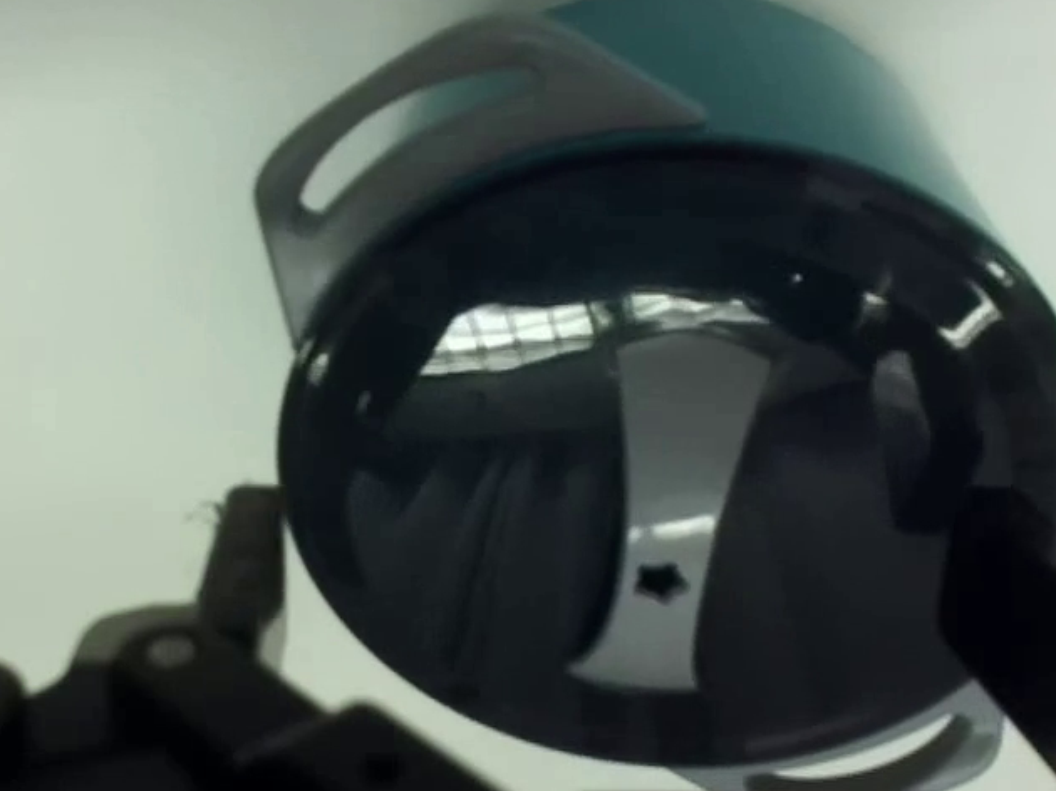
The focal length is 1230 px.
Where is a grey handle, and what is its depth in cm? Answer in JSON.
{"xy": [587, 98], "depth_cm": 15.3}
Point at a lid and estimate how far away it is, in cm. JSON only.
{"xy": [676, 374], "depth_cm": 15.9}
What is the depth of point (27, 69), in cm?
25.3
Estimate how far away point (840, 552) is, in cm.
17.3
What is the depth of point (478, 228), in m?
0.156
